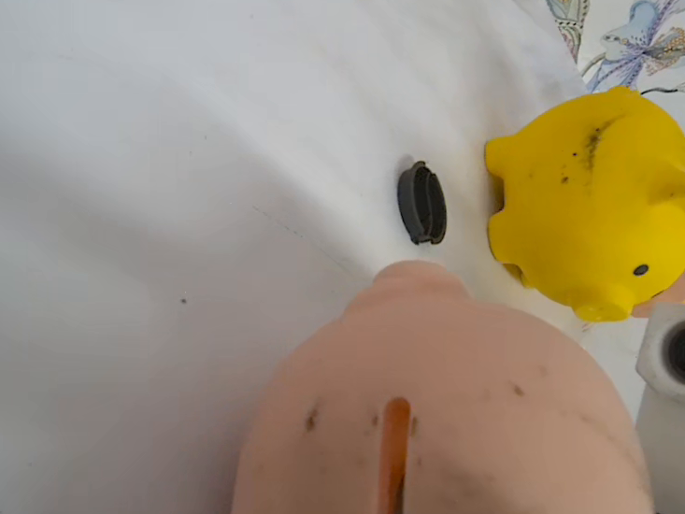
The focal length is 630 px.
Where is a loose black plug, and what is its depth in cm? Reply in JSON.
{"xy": [422, 205], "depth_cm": 28.2}
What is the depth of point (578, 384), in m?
0.12
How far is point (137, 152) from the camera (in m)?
0.16
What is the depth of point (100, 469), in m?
0.14
